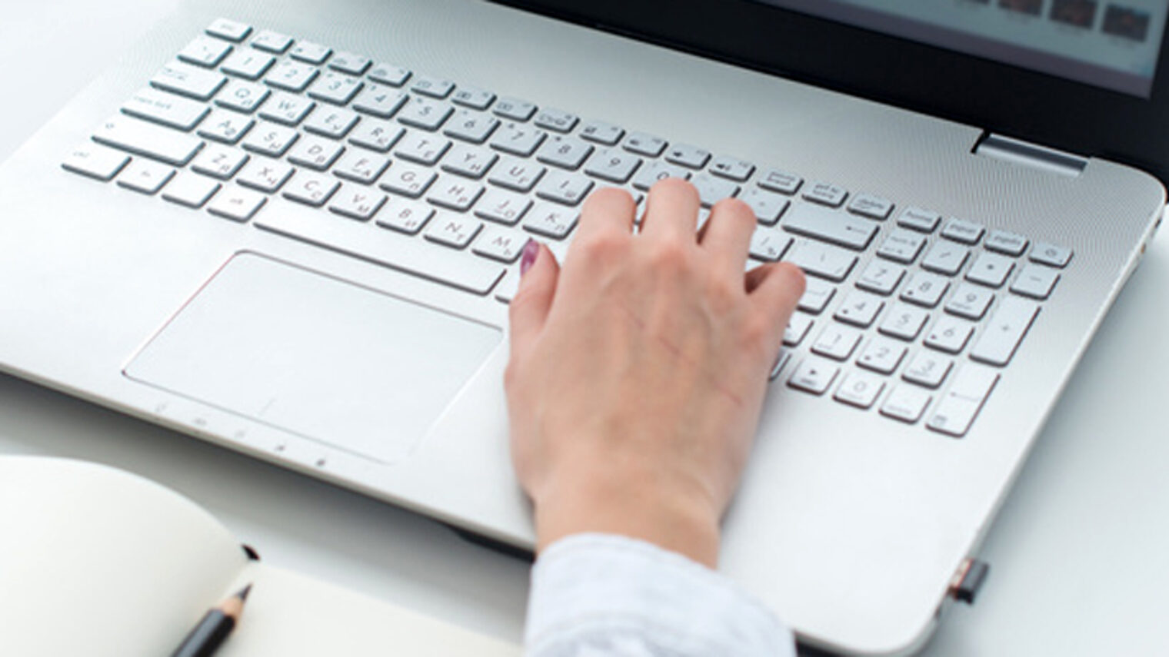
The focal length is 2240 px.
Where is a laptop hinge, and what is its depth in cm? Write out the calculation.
Pixel: (1030, 154)
Edge pixels: (975, 144), (1086, 165)
Size in pixels = sqrt((1086 - 975)**2 + (165 - 144)**2) = 113 px
Physical size ~ 4.3 cm
Distance from the camera = focal length * physical size / size in pixels = 2240 * 4.3 / 113 = 85.2 cm
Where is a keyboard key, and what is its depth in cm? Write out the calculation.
Pixel: (384, 249)
Edge pixels: (261, 214), (497, 280)
Size in pixels = sqrt((497 - 261)**2 + (280 - 214)**2) = 245 px
Physical size ~ 9.0 cm
Distance from the camera = focal length * physical size / size in pixels = 2240 * 9.0 / 245 = 82.3 cm
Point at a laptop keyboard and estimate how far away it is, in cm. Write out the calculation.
Pixel: (532, 180)
Edge pixels: (125, 103), (1030, 320)
Size in pixels = sqrt((1030 - 125)**2 + (320 - 103)**2) = 931 px
Physical size ~ 35.1 cm
Distance from the camera = focal length * physical size / size in pixels = 2240 * 35.1 / 931 = 84.5 cm
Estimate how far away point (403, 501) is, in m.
0.74
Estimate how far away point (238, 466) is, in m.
0.78
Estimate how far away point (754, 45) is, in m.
0.89
